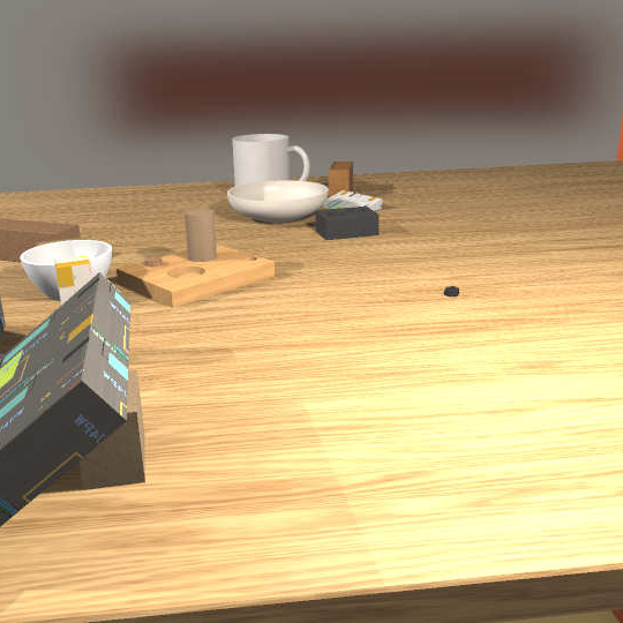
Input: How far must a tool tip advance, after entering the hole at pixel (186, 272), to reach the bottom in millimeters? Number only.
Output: 8
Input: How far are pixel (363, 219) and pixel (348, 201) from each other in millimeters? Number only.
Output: 173
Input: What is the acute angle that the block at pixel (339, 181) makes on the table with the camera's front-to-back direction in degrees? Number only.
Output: 8
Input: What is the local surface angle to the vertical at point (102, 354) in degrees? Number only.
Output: 37
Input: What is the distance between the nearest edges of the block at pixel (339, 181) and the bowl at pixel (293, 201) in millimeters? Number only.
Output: 66
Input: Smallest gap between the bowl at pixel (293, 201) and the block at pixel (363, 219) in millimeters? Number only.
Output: 23
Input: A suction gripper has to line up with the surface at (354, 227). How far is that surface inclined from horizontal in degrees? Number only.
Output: 90
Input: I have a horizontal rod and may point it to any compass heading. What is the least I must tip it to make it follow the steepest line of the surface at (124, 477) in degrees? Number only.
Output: 90
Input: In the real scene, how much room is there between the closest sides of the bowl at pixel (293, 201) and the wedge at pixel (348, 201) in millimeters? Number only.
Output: 32
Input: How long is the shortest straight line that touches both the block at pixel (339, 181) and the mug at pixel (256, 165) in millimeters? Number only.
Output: 29
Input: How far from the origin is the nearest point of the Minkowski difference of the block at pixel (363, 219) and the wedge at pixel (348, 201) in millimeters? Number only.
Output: 66
